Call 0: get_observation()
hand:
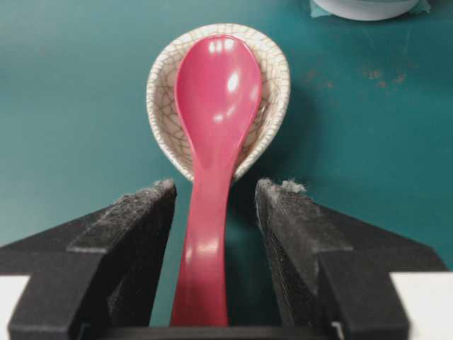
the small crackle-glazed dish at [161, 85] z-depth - 20.5 centimeters
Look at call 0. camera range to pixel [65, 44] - 26.8 centimeters
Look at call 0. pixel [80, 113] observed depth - 23.6 centimeters
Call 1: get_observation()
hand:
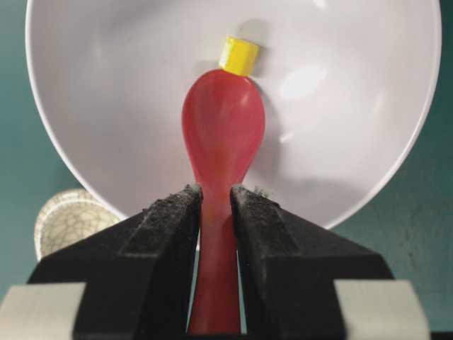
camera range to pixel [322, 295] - 7.6 centimeters
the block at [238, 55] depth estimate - 20.1 centimeters
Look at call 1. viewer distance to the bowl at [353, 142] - 19.3 centimeters
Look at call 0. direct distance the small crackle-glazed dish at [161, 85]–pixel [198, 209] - 7.2 centimeters
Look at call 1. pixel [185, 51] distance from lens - 21.5 centimeters
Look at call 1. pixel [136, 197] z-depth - 19.4 centimeters
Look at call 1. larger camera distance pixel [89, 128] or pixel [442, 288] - pixel [442, 288]
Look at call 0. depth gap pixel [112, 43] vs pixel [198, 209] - 10.6 centimeters
